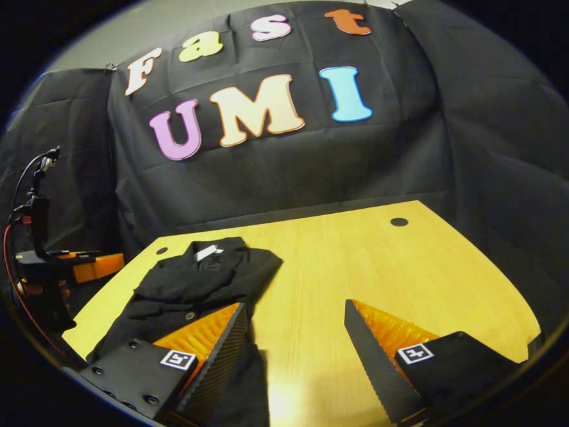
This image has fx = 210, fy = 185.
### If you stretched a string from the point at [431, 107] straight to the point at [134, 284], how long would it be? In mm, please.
1383 mm

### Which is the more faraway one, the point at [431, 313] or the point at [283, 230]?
the point at [283, 230]

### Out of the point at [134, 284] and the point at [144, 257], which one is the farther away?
the point at [144, 257]

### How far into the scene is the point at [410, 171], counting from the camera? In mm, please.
800 mm

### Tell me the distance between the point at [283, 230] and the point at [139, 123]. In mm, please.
1008 mm

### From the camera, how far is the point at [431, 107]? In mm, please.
665 mm

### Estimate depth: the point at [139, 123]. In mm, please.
838 mm

